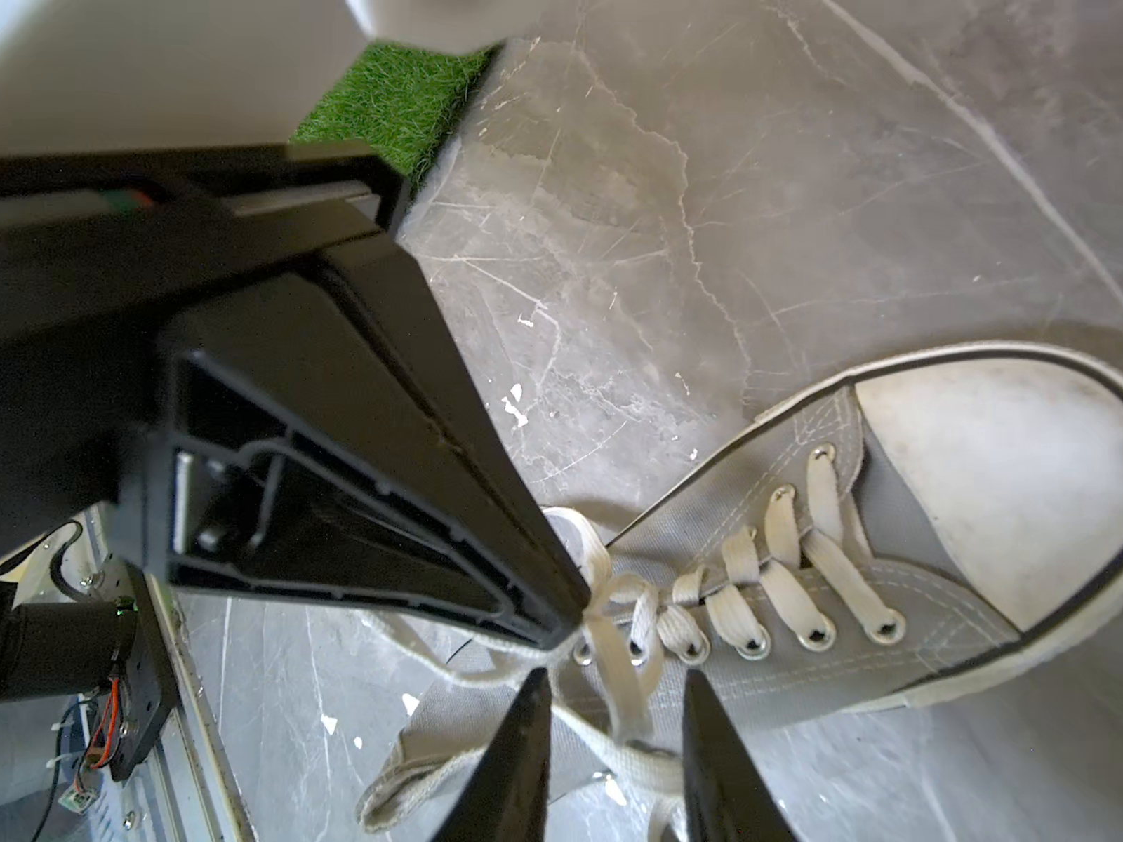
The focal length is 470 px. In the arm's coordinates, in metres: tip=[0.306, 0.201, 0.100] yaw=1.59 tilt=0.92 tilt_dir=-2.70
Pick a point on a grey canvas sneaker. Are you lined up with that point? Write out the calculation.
Grey canvas sneaker: at (931, 521)
Where the gripper would land, going straight down: (731, 656)
Gap right in the picture ≈ 0.065 m
Gap up in the picture ≈ 0.035 m
Picture right, in the arm's axes = (cos(yaw), sin(yaw)) = (cos(1.59), sin(1.59)) = (-0.019, 1.000)
Picture up, in the arm's axes = (-sin(yaw), cos(yaw)) = (-1.000, -0.019)
Move = gap right · picture right + gap up · picture up = 0.065 · (-0.019, 1.000) + 0.035 · (-1.000, -0.019) = (-0.036, 0.064) m
Target = tip + move = (0.306, 0.201) + (-0.036, 0.064) = (0.270, 0.265) m
Distance to move = √((-0.036)² + 0.064²) = 0.073 m
Lined up (within 0.02 m)? 0.073 ≥ 0.02, so no
